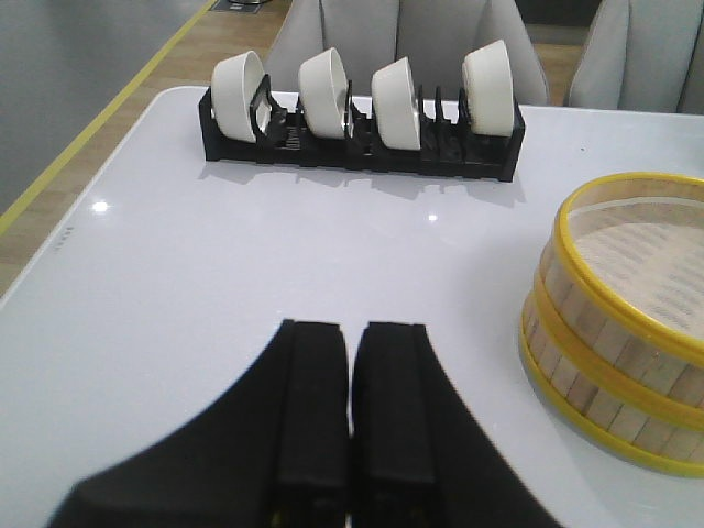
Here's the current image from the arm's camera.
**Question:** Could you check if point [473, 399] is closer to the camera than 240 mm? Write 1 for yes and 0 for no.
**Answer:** 0

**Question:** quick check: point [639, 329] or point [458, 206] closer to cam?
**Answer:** Point [639, 329] is in front.

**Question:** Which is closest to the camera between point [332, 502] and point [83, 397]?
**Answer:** Point [332, 502] is nearer.

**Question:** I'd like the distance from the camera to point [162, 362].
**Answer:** It's roughly 466 mm from the lens.

